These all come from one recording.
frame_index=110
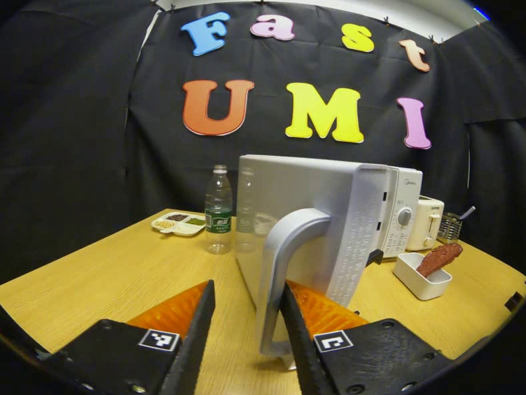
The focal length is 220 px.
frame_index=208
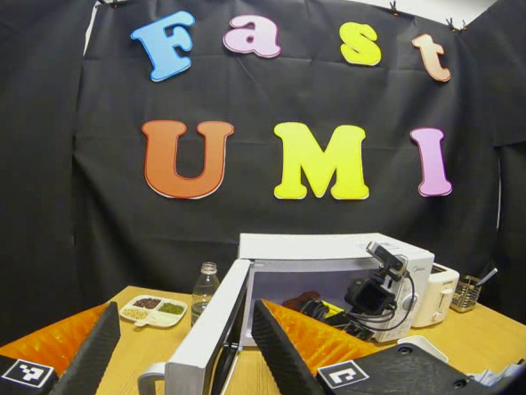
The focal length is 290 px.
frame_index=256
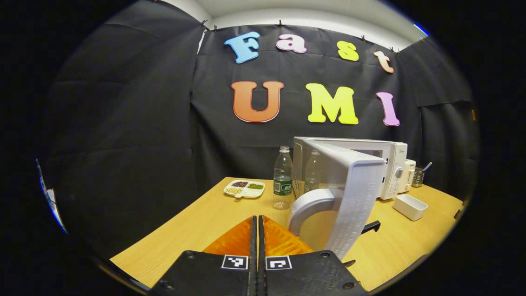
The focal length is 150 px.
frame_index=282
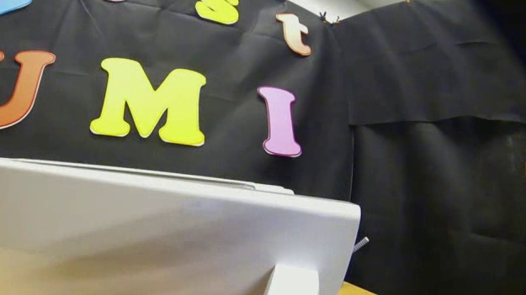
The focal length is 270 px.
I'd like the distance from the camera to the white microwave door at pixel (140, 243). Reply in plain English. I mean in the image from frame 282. Close to 12.3 cm.
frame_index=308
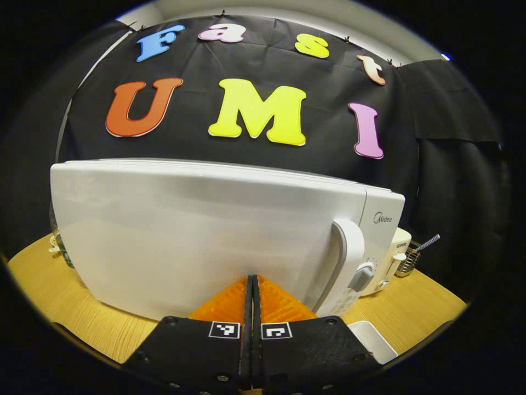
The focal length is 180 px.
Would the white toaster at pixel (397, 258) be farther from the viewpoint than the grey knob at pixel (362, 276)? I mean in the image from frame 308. yes
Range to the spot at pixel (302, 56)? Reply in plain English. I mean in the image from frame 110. The camera is 77.3 cm from the spot at pixel (302, 56).
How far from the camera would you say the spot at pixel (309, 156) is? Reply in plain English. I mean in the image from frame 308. 59.3 cm.
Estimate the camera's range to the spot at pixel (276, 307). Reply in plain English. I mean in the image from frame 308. About 8.8 cm.
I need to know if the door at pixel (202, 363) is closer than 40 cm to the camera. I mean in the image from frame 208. yes
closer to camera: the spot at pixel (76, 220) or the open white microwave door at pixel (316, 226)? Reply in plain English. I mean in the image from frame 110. Pretty sure it's the open white microwave door at pixel (316, 226).
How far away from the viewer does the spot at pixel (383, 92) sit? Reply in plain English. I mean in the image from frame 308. The camera is 58.8 cm from the spot at pixel (383, 92).
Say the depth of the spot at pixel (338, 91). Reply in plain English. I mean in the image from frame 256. Around 80.7 cm.
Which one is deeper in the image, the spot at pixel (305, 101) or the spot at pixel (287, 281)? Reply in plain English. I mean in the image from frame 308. My answer is the spot at pixel (305, 101).
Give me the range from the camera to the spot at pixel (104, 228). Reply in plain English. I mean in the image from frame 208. Maybe 85.7 cm.
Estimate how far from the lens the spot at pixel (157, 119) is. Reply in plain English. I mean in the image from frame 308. About 47.3 cm from the camera.
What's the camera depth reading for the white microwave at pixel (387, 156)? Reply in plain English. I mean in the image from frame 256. The depth is 36.7 cm.
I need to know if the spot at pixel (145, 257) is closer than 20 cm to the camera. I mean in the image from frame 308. yes
